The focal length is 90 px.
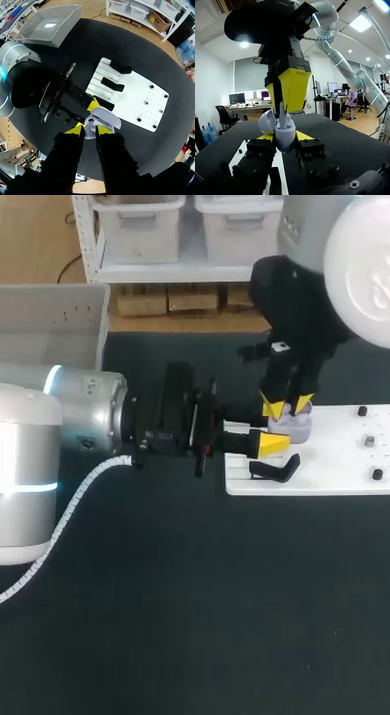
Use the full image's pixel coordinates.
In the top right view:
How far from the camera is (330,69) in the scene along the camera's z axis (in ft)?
9.849

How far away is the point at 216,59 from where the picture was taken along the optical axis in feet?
5.618

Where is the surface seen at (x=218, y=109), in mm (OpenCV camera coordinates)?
(-1837, 284, 1526)

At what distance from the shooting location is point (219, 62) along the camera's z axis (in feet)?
6.165

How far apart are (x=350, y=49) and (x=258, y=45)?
3222 millimetres

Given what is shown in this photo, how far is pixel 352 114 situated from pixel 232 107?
13.048ft

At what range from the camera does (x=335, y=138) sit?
0.275 meters

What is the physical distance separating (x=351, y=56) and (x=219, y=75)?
207.64 inches

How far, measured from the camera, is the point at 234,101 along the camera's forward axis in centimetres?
237.2

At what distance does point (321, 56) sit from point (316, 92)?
145.8 cm

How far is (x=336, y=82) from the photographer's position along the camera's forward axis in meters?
3.052

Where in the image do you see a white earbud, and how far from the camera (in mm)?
(283, 115), 88 mm

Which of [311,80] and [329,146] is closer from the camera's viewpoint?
[329,146]

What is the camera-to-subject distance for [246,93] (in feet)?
8.690

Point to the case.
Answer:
(285, 138)

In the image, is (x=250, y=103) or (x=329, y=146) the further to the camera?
(x=250, y=103)

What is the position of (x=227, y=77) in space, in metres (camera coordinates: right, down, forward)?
(-2.402, -0.789, 2.442)

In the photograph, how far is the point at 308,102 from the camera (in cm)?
301.4

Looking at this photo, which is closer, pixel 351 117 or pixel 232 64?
pixel 351 117
